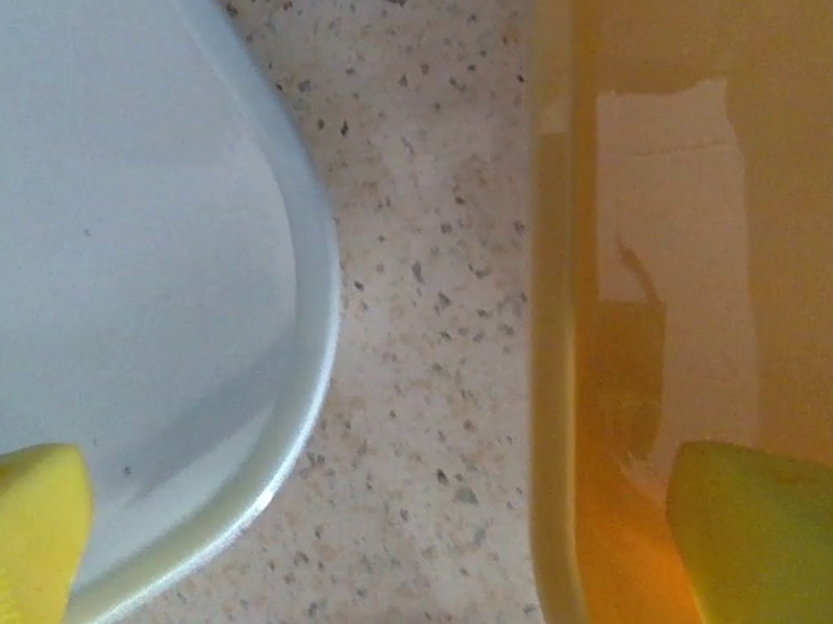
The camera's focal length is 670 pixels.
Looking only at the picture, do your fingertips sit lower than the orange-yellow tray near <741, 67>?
yes

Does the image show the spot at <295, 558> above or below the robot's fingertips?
below

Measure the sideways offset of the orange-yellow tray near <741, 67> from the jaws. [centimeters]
right: 8.0 centimeters

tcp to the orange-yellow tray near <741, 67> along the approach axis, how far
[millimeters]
77 millimeters

